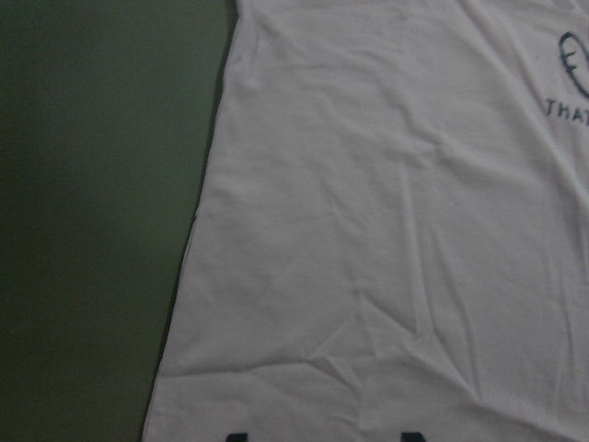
Give me the depth of pixel 463,286. In inches, please. Leave out the unit.
Answer:
9.5
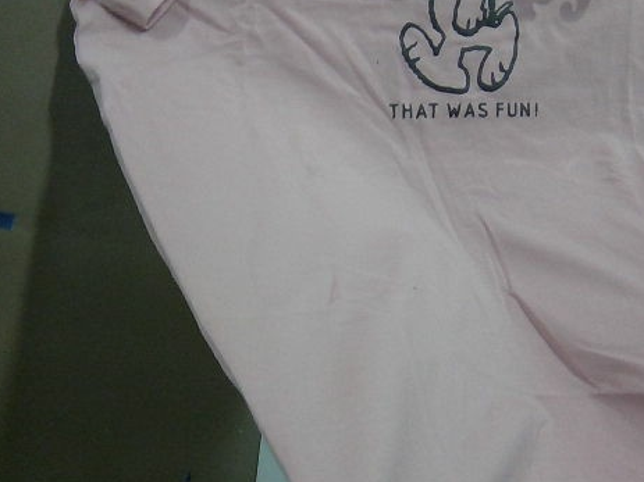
Give me the depth of pixel 36,282. In inches, please. Leave out the unit.
Answer:
15.7
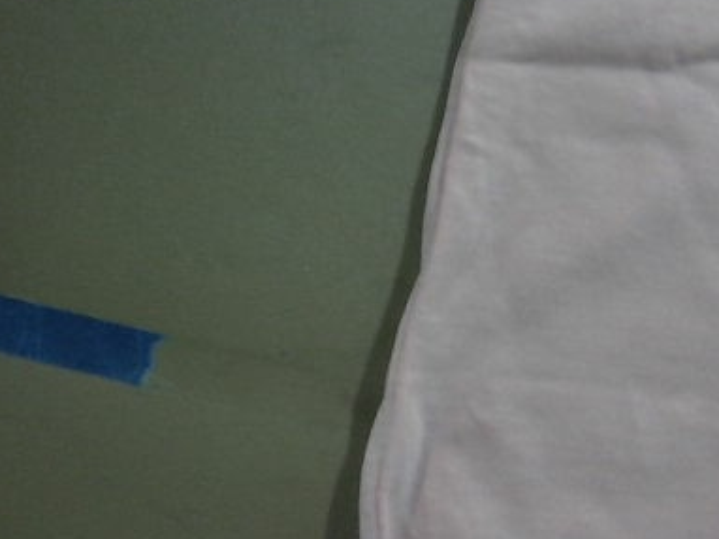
Give me the depth of pixel 452,72. In inches, please. Leave out the unit.
Answer:
6.6
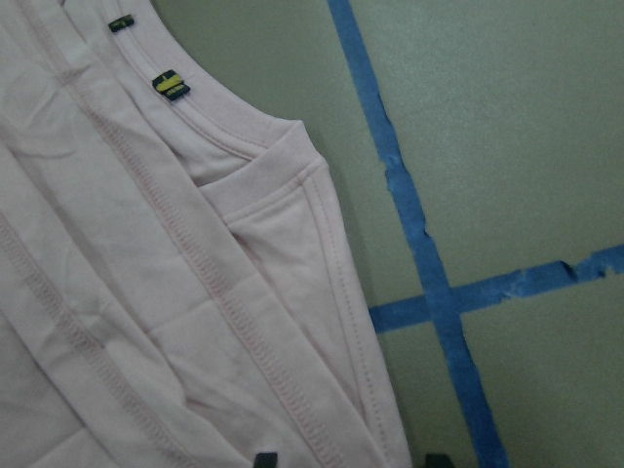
Give me the depth of pixel 542,103. In inches, please. Leave out the unit.
Answer:
7.2
